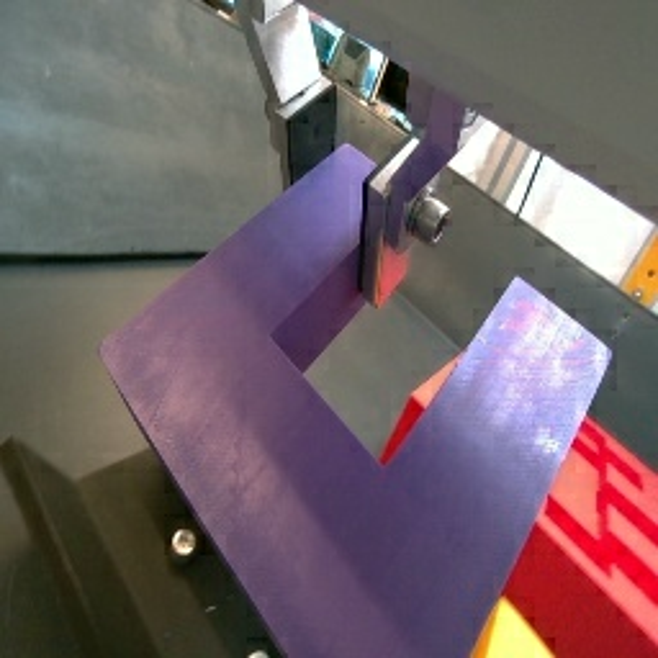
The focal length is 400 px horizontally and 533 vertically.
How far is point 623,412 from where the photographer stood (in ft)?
1.504

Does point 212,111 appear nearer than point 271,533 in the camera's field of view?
No

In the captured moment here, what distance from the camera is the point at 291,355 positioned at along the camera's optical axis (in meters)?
0.169

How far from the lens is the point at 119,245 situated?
312 mm

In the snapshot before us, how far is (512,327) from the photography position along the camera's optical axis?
15.1 centimetres

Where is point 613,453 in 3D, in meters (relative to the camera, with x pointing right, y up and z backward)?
(0.273, -0.088, -0.372)

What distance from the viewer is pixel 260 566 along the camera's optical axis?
113mm

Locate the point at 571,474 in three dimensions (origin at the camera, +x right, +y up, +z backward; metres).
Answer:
(0.202, -0.088, -0.321)

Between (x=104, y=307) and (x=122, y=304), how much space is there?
0.013 metres

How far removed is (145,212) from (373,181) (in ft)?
0.832

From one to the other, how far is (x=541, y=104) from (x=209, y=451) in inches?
4.43

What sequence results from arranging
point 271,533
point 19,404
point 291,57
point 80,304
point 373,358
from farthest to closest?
point 373,358 > point 80,304 > point 19,404 > point 291,57 > point 271,533

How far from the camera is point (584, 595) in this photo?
220 millimetres

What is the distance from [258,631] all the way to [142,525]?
0.200 feet

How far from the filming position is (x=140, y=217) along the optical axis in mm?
330

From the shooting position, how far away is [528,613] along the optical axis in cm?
23.8

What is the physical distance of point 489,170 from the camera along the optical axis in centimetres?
58.2

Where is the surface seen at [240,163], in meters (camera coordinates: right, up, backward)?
(-0.089, 0.135, -0.436)

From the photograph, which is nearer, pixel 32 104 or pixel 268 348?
pixel 268 348

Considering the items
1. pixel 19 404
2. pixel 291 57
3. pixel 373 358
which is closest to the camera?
pixel 291 57

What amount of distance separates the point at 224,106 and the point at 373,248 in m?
0.334

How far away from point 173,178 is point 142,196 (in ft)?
0.122
